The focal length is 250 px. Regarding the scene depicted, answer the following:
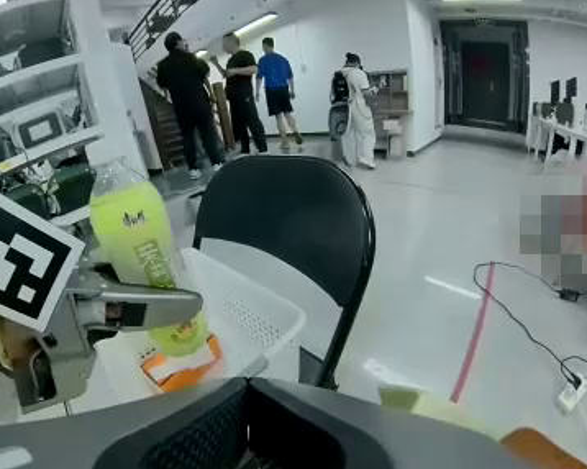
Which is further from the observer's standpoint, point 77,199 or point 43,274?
point 77,199

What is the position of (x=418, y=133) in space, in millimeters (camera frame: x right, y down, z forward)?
(2018, -1602, 3760)

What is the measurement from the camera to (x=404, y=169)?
314.9cm

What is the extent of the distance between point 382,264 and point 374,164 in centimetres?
237.5

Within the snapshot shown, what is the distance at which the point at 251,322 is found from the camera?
44.7 cm

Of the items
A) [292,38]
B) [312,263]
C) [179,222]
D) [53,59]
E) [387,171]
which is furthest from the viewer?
[292,38]

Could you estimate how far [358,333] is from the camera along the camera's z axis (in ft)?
3.391

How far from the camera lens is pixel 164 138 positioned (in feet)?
12.011

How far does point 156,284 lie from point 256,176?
12.92 inches

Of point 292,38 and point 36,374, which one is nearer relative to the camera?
point 36,374

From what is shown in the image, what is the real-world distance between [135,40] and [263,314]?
8.438 meters

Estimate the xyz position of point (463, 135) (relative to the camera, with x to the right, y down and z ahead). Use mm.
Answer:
(3935, -2288, 5188)

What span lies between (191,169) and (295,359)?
8.968ft

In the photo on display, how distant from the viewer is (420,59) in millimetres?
3371

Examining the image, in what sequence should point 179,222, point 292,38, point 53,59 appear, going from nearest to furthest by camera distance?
1. point 53,59
2. point 179,222
3. point 292,38

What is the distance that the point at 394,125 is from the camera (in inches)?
130.09

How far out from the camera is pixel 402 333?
1.007m

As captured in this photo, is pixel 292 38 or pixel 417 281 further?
pixel 292 38

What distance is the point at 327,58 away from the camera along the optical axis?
3831 mm

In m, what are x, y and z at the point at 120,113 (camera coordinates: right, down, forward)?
(-1.176, -0.884, 1.411)

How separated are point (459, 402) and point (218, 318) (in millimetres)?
864

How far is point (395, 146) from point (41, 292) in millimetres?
4073

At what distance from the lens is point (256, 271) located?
1505 millimetres
